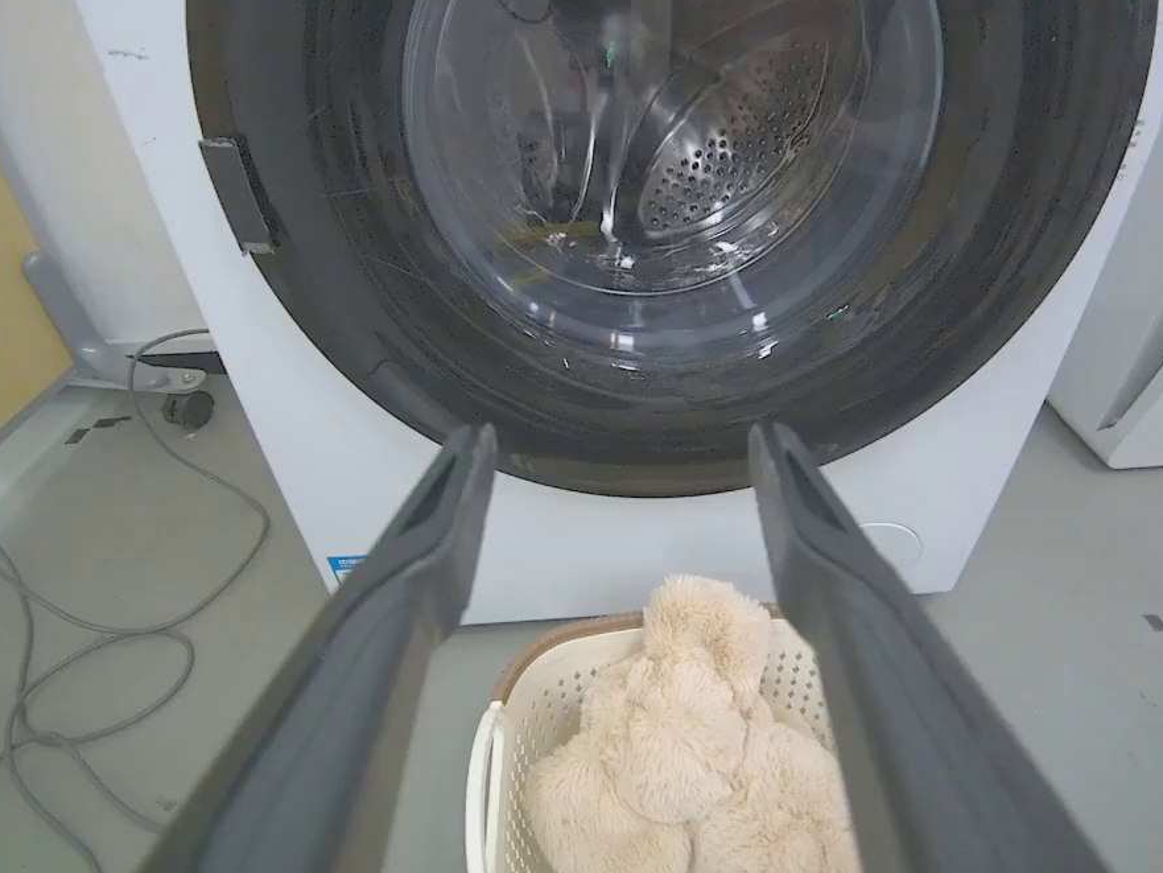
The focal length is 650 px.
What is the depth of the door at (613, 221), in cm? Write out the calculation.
True size: about 46.2 cm
Edges: (265, 221), (1092, 221)
Size in pixels = 1092 - 265 = 827 px
Depth = focal length * true size / size in pixels = 650 * 46.2 / 827 = 36.3 cm
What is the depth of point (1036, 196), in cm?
35.3
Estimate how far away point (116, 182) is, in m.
0.850
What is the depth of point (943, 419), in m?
0.501
